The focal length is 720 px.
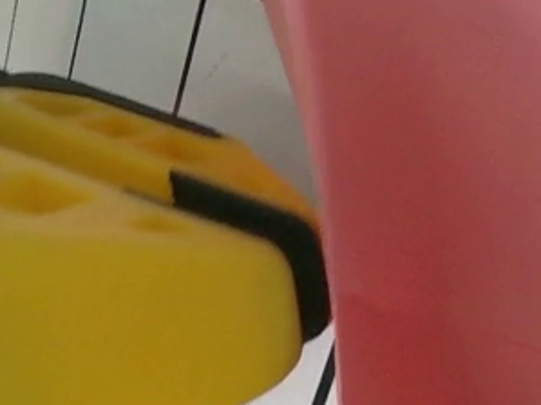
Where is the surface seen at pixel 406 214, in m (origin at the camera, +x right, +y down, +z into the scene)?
(0.023, 0.002, 0.122)

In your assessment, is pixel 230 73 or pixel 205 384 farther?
pixel 230 73

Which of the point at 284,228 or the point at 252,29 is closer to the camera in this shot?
the point at 284,228

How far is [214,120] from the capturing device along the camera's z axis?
0.204 meters

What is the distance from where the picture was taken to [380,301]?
12.0cm

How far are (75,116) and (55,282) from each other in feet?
0.173

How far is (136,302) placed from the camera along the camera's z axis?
7.2 centimetres

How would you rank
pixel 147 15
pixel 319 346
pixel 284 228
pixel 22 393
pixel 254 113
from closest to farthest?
pixel 22 393
pixel 284 228
pixel 319 346
pixel 254 113
pixel 147 15

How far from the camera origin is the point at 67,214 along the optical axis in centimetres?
7.7

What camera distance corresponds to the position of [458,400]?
0.367ft

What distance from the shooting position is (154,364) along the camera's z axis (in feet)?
0.239

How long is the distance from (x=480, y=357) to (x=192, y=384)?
56 millimetres

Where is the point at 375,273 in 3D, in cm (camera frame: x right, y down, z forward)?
(1.8, 1.2, 12.2)

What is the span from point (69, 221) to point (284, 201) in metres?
0.031

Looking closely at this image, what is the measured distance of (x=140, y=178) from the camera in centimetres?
9.8

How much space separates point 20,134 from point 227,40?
10.3cm

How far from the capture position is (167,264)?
73 mm

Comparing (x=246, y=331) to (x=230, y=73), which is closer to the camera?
(x=246, y=331)

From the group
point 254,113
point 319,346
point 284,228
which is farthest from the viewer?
point 254,113

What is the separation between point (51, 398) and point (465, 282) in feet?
0.230

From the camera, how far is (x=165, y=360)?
73 mm

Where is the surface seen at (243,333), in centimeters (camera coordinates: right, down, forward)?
(-0.3, 1.4, 7.7)
